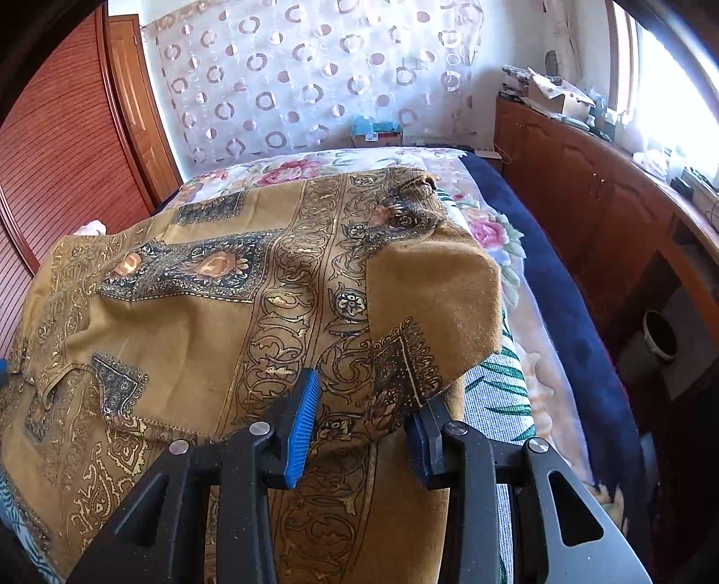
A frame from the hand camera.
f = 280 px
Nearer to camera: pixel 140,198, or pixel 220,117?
pixel 140,198
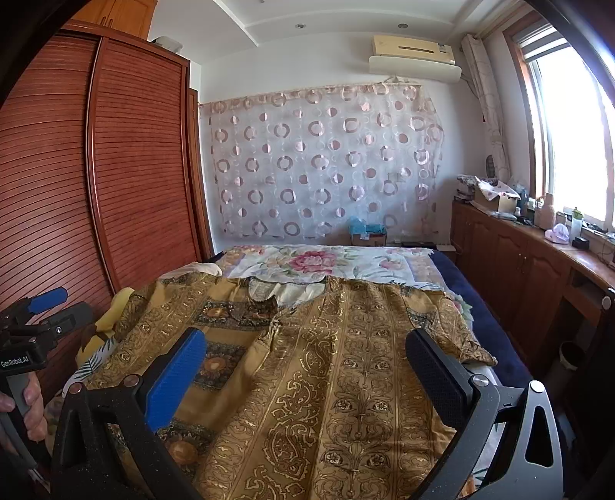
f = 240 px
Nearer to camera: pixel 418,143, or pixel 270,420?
pixel 270,420
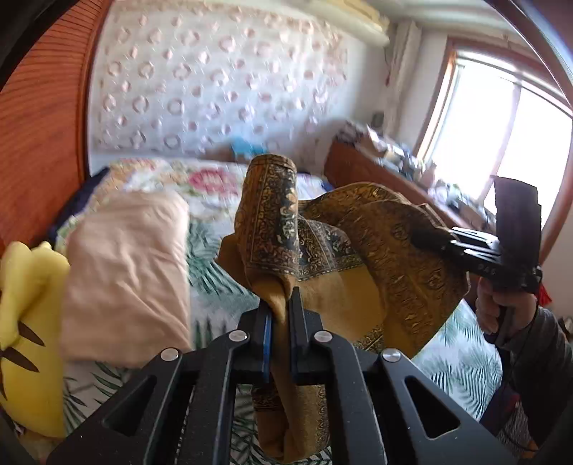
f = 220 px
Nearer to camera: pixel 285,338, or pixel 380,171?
pixel 285,338
